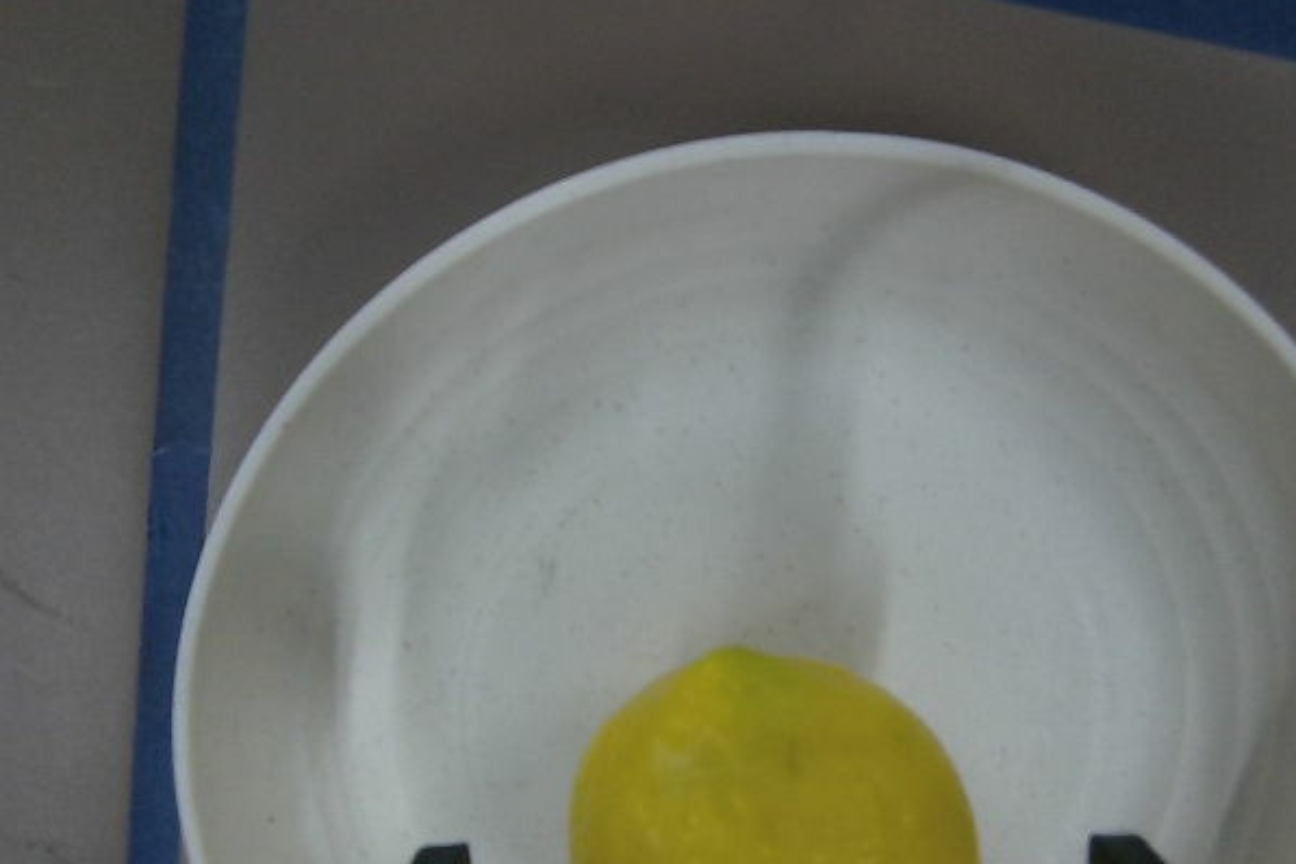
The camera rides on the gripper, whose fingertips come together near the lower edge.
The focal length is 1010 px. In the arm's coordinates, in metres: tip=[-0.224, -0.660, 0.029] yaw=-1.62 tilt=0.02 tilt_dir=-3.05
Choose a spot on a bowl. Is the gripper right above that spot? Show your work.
Bowl: pixel (884, 407)
Going straight down, the gripper lands at: (773, 862)
Gap right in the picture ≈ 0.021 m
Gap up in the picture ≈ 0.071 m
Picture right, in the arm's axes = (cos(yaw), sin(yaw)) = (cos(-1.62), sin(-1.62)) = (-0.049, -0.999)
Picture up, in the arm's axes = (-sin(yaw), cos(yaw)) = (0.999, -0.049)
Move = gap right × picture right + gap up × picture up = 0.021 × (-0.049, -0.999) + 0.071 × (0.999, -0.049) = (0.070, -0.024) m
Target = tip + move = (-0.224, -0.660) + (0.070, -0.024) = (-0.154, -0.684) m
Distance to move = √(0.070² + (-0.024)²) = 0.074 m
Lined up (within 0.02 m)? 0.074 ≥ 0.02, so no
